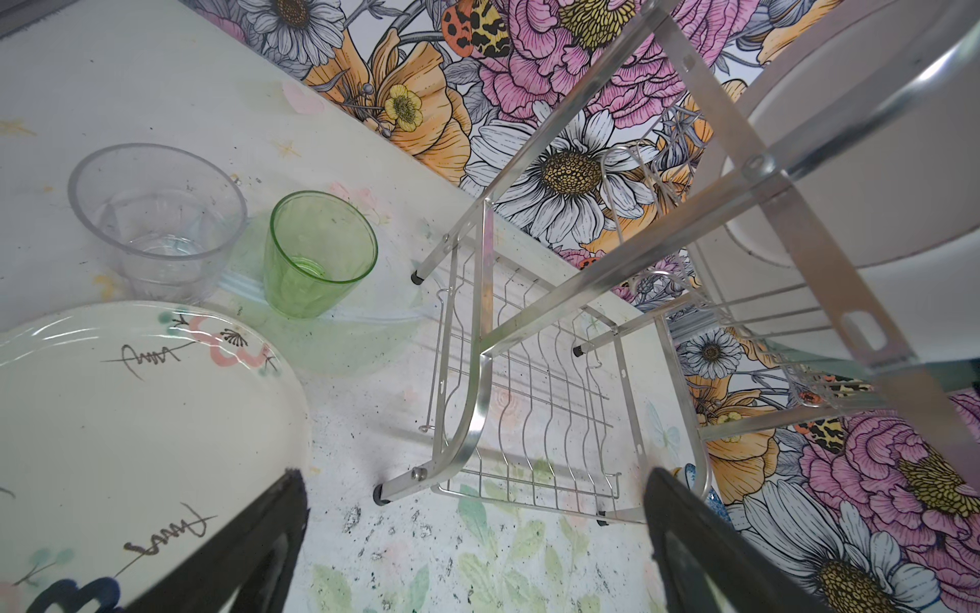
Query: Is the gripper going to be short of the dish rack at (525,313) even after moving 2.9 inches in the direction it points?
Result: Yes
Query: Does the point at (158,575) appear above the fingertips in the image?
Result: No.
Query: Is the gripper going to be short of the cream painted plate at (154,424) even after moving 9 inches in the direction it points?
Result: No
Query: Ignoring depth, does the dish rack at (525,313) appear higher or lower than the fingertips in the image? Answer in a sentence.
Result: In the image, the dish rack at (525,313) appears higher than the fingertips.
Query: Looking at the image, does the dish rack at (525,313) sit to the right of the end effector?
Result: Yes
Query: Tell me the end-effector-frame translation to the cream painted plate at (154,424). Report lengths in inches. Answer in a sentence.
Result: You'd move 8.6 inches to the left, 3.6 inches down and 4.5 inches forward.
